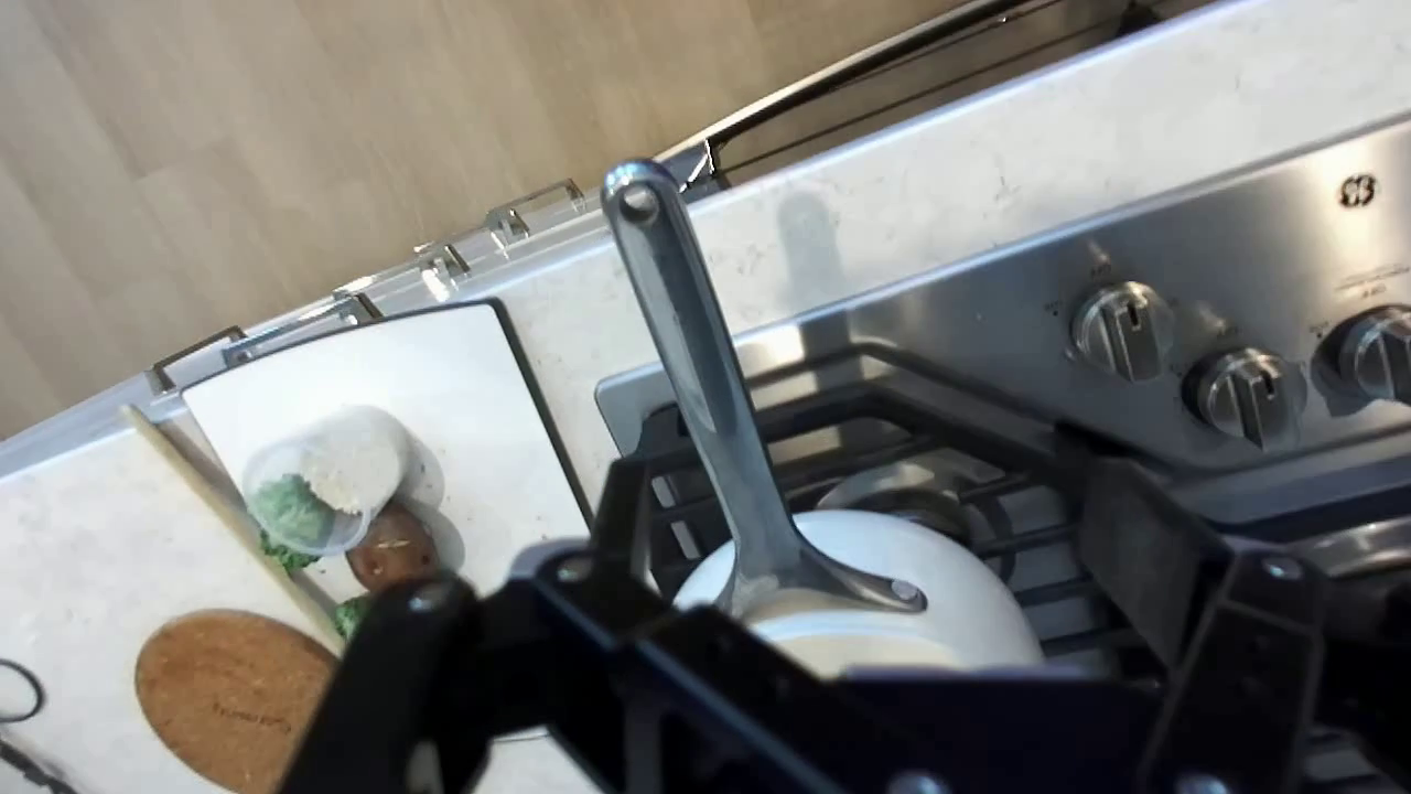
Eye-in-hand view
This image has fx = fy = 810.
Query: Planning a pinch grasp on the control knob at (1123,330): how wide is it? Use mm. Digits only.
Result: 47
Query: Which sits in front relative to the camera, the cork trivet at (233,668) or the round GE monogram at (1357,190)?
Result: round GE monogram
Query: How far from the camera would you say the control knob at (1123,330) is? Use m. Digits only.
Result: 0.381
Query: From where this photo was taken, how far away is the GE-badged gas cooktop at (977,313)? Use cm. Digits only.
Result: 40.4
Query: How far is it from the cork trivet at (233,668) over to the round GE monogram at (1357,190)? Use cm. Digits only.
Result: 71.9
